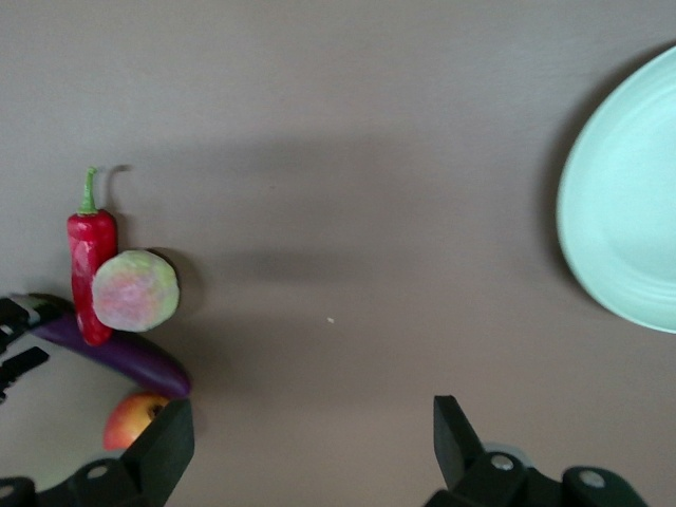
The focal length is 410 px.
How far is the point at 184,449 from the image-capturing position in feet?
0.461

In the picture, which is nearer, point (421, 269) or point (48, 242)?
point (421, 269)

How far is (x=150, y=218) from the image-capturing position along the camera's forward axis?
0.401 metres

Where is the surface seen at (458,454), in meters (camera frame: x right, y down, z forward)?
(0.033, 0.056, 0.115)

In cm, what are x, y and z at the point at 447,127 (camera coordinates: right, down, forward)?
(8.6, -10.3, 32.9)

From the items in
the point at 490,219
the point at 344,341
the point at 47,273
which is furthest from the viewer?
the point at 47,273

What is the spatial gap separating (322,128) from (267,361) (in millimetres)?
243

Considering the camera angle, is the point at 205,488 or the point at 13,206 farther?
the point at 205,488

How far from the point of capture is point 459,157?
33.4cm

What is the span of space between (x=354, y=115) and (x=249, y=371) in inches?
11.12

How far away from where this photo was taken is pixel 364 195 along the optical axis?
0.358 metres

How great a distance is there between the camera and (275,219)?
0.379m

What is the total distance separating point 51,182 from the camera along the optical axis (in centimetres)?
40.7

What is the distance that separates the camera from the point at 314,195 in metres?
0.366

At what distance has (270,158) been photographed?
36.2 centimetres

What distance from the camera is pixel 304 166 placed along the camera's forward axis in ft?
1.178

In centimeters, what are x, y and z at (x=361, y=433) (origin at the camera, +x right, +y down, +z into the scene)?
(2.3, 19.2, 43.8)

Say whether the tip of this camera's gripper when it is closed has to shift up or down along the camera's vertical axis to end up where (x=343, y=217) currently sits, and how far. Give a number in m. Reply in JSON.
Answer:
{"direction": "up", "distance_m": 0.094}

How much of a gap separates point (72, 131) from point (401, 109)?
0.310 metres

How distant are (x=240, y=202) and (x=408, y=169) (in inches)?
6.13

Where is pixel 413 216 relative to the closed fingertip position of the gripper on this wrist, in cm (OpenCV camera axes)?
(7.4, -9.4, 19.2)

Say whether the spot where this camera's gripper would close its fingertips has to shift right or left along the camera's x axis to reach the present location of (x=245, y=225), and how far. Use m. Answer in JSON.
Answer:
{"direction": "left", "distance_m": 0.079}

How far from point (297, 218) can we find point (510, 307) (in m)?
0.209

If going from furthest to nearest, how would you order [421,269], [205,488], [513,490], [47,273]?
[205,488] → [47,273] → [421,269] → [513,490]

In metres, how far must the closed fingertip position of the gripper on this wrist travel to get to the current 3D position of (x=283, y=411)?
0.309

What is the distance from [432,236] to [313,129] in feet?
0.453

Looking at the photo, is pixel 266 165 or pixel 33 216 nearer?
pixel 266 165
